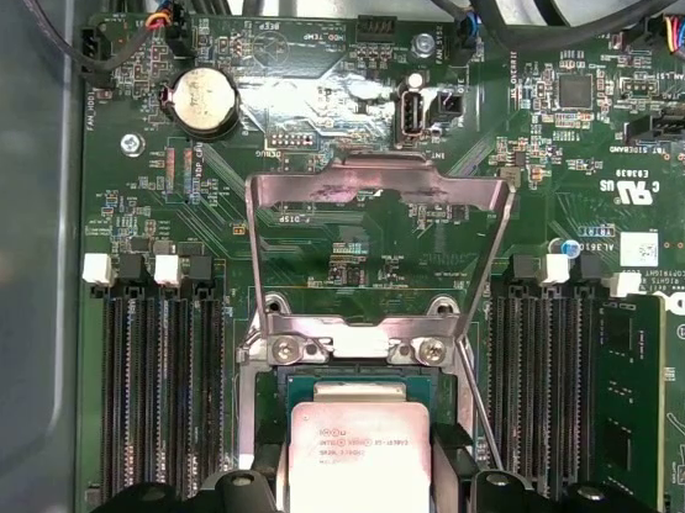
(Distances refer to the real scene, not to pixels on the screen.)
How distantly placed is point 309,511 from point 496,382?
7.2 centimetres

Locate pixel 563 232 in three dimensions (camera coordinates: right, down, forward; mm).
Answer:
(75, -8, 165)

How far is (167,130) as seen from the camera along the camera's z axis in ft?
0.52

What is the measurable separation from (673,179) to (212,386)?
0.557 ft

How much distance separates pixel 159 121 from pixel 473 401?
138 millimetres

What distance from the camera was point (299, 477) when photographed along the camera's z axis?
0.15m

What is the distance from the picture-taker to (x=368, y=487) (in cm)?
14.7

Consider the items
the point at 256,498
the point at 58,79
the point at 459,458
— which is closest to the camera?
the point at 256,498

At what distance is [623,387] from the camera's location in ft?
0.48

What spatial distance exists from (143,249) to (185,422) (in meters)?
0.06

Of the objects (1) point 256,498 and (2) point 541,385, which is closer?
(1) point 256,498

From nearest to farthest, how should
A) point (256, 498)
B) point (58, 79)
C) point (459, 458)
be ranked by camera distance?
point (256, 498)
point (459, 458)
point (58, 79)

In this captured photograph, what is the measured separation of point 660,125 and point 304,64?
11.8 cm

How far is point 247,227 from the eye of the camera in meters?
0.16

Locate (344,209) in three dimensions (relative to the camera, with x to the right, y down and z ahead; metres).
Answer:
(0.001, -0.015, 0.159)

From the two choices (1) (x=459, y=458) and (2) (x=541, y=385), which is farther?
(2) (x=541, y=385)

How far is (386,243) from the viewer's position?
16.2 centimetres

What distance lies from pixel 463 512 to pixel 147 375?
103mm

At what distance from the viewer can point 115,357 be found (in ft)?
0.51

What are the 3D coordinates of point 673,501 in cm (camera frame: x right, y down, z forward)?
(11.2, 8.3, 16.6)

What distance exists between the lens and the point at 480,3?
132mm

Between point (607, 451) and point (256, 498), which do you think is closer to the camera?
point (256, 498)

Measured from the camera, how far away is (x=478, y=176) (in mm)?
164
